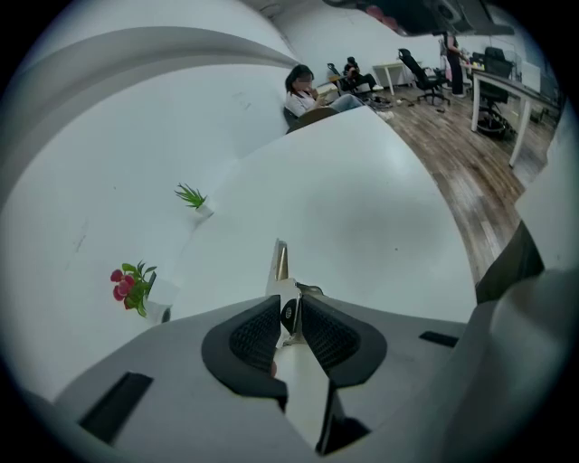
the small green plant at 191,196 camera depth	36 centimetres
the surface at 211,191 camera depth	50 centimetres
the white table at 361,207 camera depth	17 centimetres
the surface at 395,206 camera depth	14 centimetres
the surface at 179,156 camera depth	38 centimetres
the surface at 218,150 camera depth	53 centimetres
